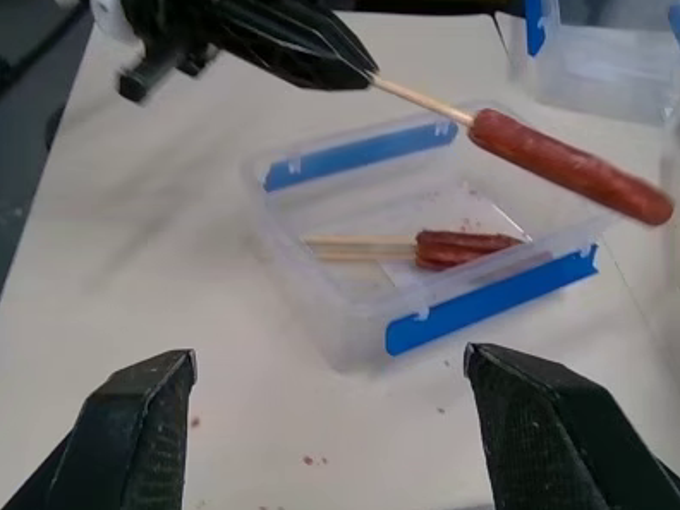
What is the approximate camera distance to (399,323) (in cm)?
34.1

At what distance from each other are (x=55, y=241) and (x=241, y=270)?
0.389 ft

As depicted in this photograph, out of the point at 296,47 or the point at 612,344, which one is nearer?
the point at 296,47

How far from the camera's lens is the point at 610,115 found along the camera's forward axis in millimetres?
620

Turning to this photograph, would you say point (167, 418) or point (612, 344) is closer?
point (167, 418)

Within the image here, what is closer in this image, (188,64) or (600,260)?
(188,64)

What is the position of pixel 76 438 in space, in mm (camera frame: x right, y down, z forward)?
(-27, 19, 68)

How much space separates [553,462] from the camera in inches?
2.82

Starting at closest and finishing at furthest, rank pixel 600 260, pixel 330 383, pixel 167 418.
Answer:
pixel 167 418 → pixel 330 383 → pixel 600 260

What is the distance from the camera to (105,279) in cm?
40.0

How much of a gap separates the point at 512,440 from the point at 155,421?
0.04 m

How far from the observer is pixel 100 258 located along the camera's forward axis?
0.41 meters

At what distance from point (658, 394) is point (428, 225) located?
17.5 cm

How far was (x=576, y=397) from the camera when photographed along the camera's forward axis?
75 mm

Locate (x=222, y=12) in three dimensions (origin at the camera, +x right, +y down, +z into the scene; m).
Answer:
(-0.049, -0.099, 0.284)

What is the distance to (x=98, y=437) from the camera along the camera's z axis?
6.8cm

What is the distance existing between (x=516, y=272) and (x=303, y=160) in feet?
0.48

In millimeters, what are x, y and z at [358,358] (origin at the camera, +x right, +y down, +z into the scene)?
(10, 58, 380)

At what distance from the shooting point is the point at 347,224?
0.46 meters

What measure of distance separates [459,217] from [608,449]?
0.42m

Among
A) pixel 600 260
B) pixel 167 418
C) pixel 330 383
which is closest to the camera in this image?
pixel 167 418

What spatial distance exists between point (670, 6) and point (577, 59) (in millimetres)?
138

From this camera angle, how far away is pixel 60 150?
1.574ft
